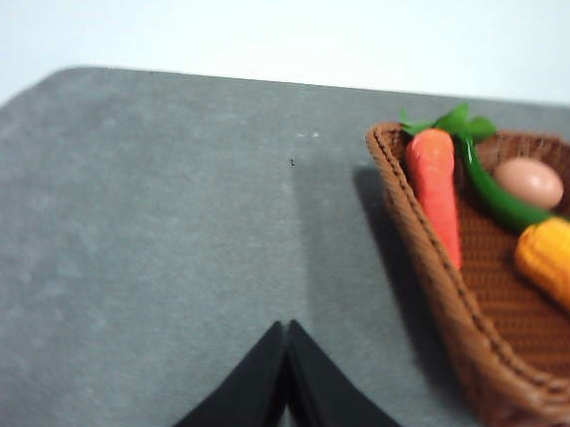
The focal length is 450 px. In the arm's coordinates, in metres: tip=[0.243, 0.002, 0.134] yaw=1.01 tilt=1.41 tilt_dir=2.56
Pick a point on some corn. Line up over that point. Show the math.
Corn: at (558, 267)
Where the gripper would land: below the picture
Gap right in the picture ≈ 0.182 m
Gap up in the picture ≈ 0.147 m
Picture right, in the arm's axes = (cos(yaw), sin(yaw)) = (cos(1.01), sin(1.01)) = (0.532, 0.847)
Picture up, in the arm's axes = (-sin(yaw), cos(yaw)) = (-0.847, 0.532)
Move = gap right × picture right + gap up × picture up = 0.182 × (0.532, 0.847) + 0.147 × (-0.847, 0.532) = (-0.028, 0.232) m
Goal = tip + move = (0.243, 0.002) + (-0.028, 0.232) = (0.215, 0.234) m
Distance to move = √((-0.028)² + 0.232²) = 0.234 m
Lined up already (within 0.02 m)? 0.234 ≥ 0.02, so no
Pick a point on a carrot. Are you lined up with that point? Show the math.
Carrot: at (436, 190)
Where the gripper would land: below the picture
Gap right in the picture ≈ 0.122 m
Gap up in the picture ≈ 0.225 m
Picture right, in the arm's axes = (cos(yaw), sin(yaw)) = (cos(1.01), sin(1.01)) = (0.532, 0.847)
Picture up, in the arm's axes = (-sin(yaw), cos(yaw)) = (-0.847, 0.532)
Move = gap right × picture right + gap up × picture up = 0.122 × (0.532, 0.847) + 0.225 × (-0.847, 0.532) = (-0.126, 0.223) m
Goal = tip + move = (0.243, 0.002) + (-0.126, 0.223) = (0.117, 0.225) m
Distance to move = √((-0.126)² + 0.223²) = 0.256 m
Lined up (within 0.02 m)? 0.256 ≥ 0.02, so no
